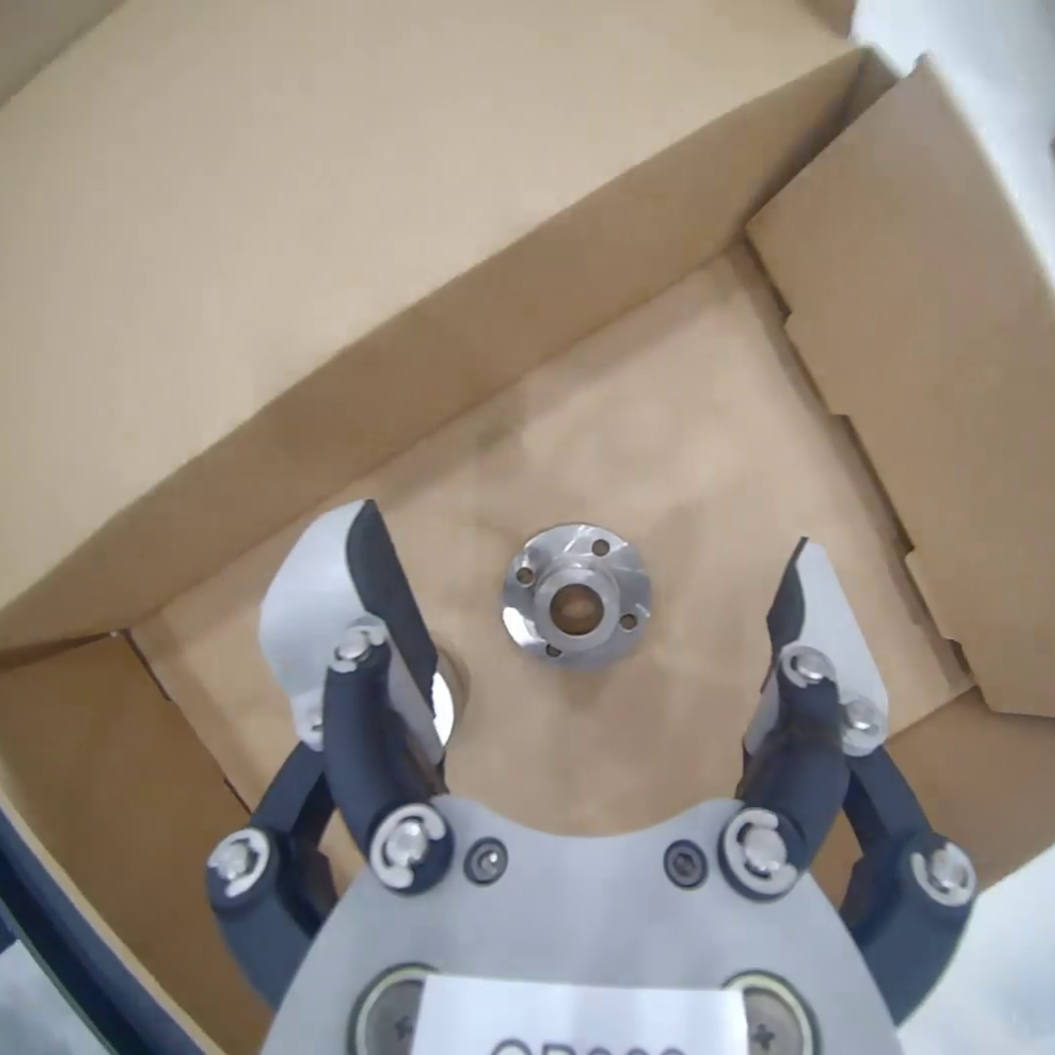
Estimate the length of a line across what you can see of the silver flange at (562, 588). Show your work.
Physical size ≈ 5.7 cm
Opposite edges: (510, 566), (644, 625)
Apparent size = √((644 - 510)² + (625 - 566)²) = 146 px
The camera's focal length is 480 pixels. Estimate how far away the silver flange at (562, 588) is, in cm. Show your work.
Depth = focal length · physical size / apparent size = 480 · 5.7 / 146 = 18.7 cm
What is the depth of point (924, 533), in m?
0.171
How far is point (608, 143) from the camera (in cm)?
10.9
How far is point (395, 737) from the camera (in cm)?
7.8
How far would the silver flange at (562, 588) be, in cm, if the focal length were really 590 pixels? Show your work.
Depth = focal length · physical size / apparent size = 590 · 5.7 / 146 = 23.0 cm
